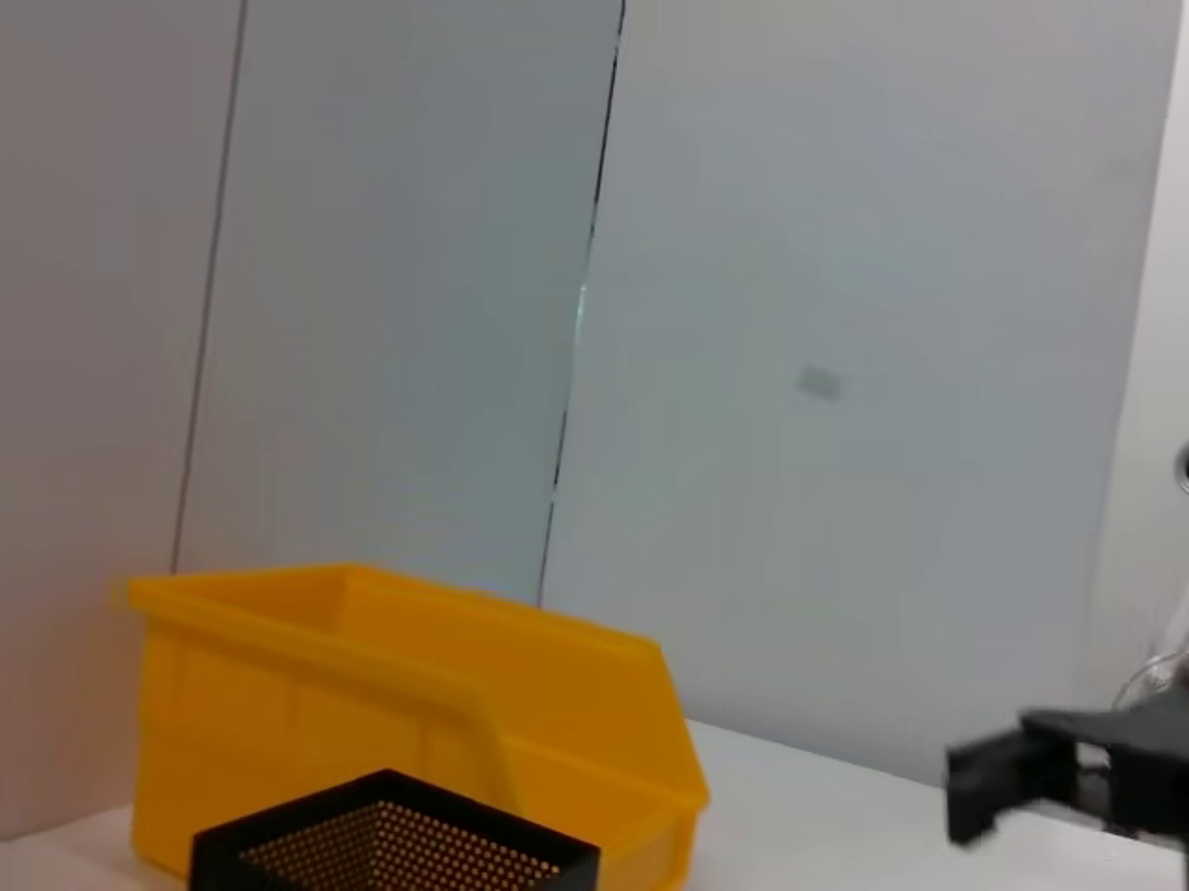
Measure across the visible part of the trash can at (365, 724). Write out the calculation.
Real span ≈ 23.2 cm
Edge pixels: (140, 718), (690, 733)
Span in the image = √((690 - 140)² + (733 - 718)²) = 550 px
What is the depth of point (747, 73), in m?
0.871
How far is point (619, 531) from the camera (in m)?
0.901
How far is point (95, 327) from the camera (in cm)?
48.8
